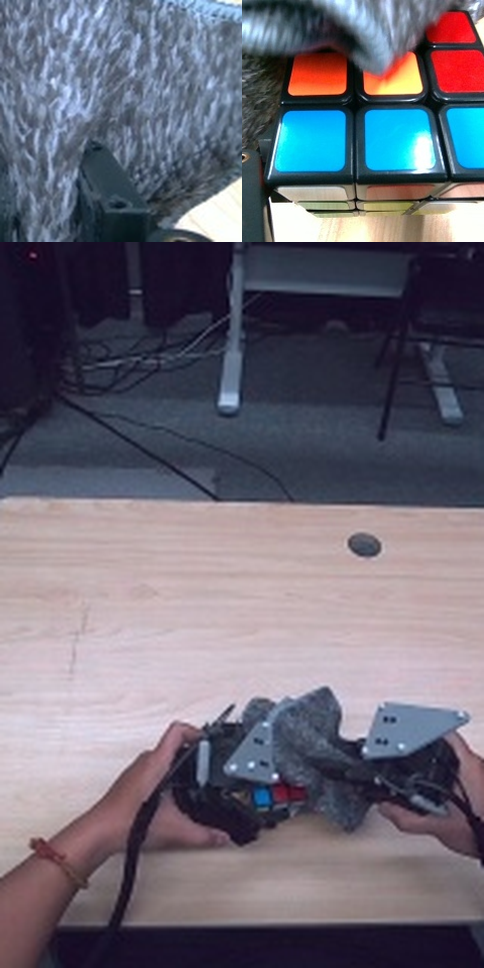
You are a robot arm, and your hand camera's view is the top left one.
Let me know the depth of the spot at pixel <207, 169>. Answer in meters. 0.111 m.
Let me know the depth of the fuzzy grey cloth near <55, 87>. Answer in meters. 0.095 m.
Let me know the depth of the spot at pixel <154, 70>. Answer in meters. 0.107 m.
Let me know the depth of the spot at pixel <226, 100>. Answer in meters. 0.110 m.
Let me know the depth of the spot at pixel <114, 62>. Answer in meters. 0.103 m.
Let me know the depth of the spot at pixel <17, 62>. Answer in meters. 0.095 m.
